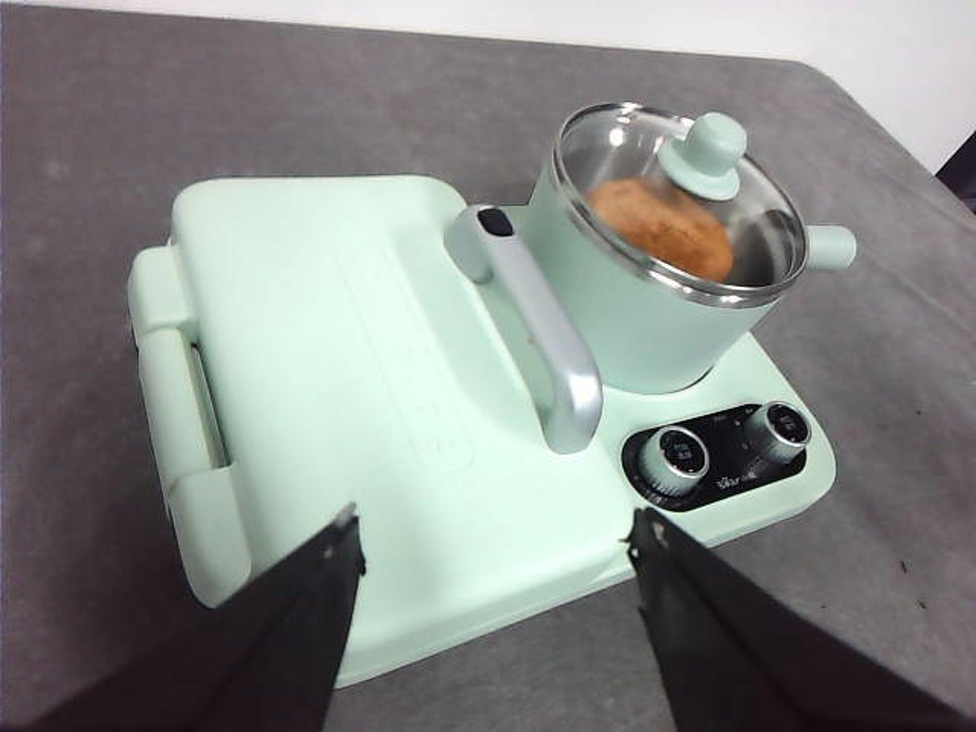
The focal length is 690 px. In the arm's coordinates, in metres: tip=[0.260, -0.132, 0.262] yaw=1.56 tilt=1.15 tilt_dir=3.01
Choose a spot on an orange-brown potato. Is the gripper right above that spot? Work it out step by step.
Orange-brown potato: at (659, 226)
Going straight down, the gripper lands: below the image
Offset right in the image ≈ 0.114 m
Offset up in the image ≈ 0.260 m
Image right, in the arm's axes = (cos(yaw), sin(yaw)) = (cos(1.56), sin(1.56)) = (0.011, 1.000)
Image up, in the arm's axes = (-sin(yaw), cos(yaw)) = (-1.000, 0.011)
Move = offset right × image right + offset up × image up = 0.114 × (0.011, 1.000) + 0.260 × (-1.000, 0.011) = (-0.259, 0.117) m
Target = tip + move = (0.260, -0.132) + (-0.259, 0.117) = (0.001, -0.015) m
Length of the move = √((-0.259)² + 0.117²) = 0.284 m
Lined up (within 0.02 m)? 0.284 ≥ 0.02, so no
